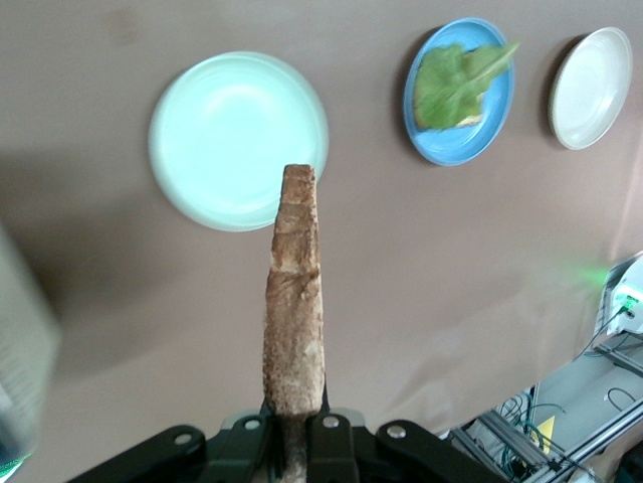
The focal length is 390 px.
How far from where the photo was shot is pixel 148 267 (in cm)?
47.5

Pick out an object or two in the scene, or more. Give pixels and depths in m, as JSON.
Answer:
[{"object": "blue plate", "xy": [471, 147], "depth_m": 0.610}]

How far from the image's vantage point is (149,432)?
556 mm

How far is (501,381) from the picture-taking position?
0.942m

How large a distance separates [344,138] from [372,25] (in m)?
0.144

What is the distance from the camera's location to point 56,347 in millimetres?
430

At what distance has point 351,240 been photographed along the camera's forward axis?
595 millimetres

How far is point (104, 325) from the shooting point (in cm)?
47.6

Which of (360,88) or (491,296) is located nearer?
(360,88)

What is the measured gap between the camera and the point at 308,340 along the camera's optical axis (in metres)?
0.124

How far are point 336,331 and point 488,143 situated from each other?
0.390 meters

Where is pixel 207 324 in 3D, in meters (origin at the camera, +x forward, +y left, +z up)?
(0.538, 0.162, -0.109)

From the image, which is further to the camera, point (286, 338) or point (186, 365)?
point (186, 365)

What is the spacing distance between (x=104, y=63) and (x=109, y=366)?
1.179 ft

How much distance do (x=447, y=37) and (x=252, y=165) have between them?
1.062 ft

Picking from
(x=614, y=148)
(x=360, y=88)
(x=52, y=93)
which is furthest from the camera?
(x=614, y=148)

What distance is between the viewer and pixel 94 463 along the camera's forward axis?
0.535 metres

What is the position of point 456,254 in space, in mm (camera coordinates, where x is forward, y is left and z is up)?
(710, -241, -15)
